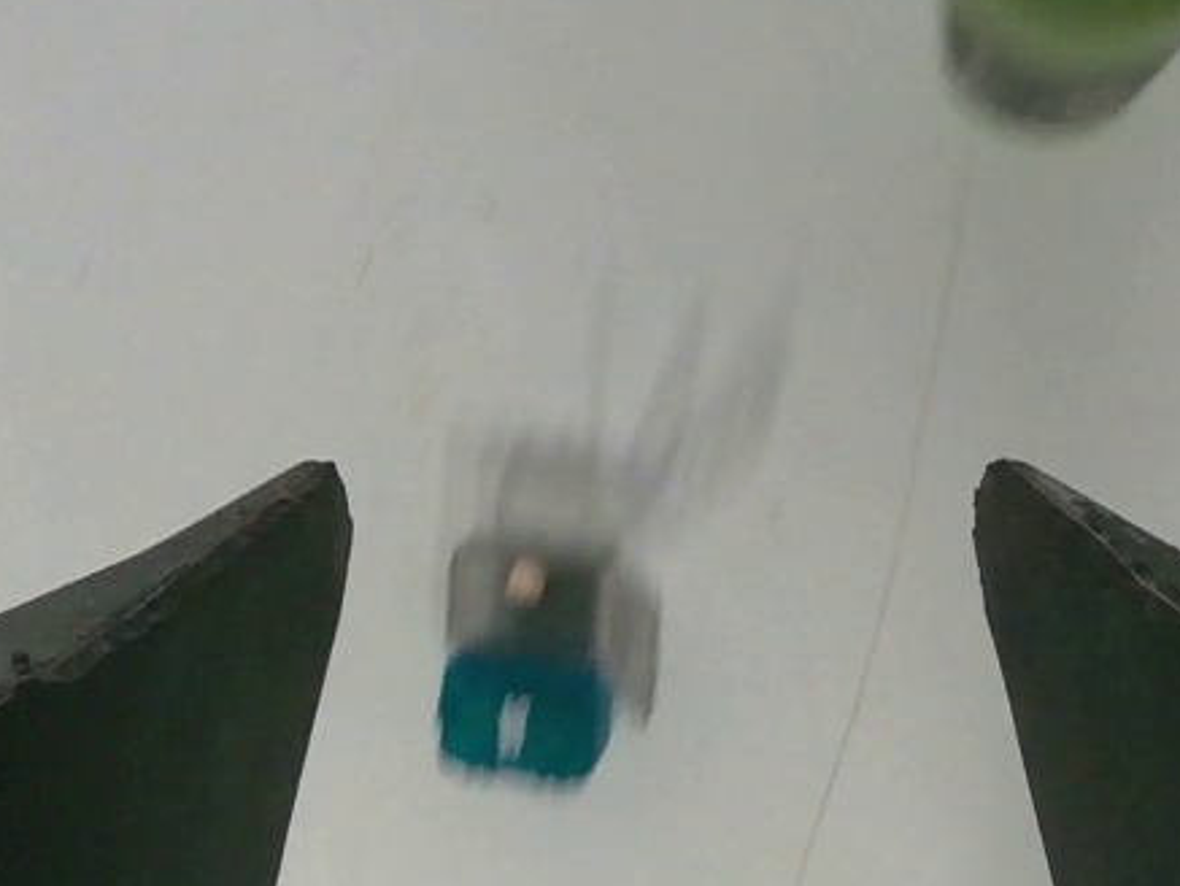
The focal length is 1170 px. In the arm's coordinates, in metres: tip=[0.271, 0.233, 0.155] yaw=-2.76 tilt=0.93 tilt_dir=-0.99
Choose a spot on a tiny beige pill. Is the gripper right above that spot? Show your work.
Tiny beige pill: at (525, 576)
Going straight down, the gripper lands at: (812, 434)
Offset right in the image ≈ -0.074 m
Offset up in the image ≈ -0.037 m
Image right, in the arm's axes = (cos(yaw), sin(yaw)) = (cos(-2.76), sin(-2.76)) = (-0.928, -0.372)
Image up, in the arm's axes = (-sin(yaw), cos(yaw)) = (0.372, -0.928)
Move = offset right × image right + offset up × image up = -0.074 × (-0.928, -0.372) + (-0.037) × (0.372, -0.928) = (0.055, 0.062) m
New position = tip + move = (0.271, 0.233) + (0.055, 0.062) = (0.326, 0.295) m
Distance to move = √(0.055² + 0.062²) = 0.083 m
Lined up (within 0.02 m)? 0.083 ≥ 0.02, so no
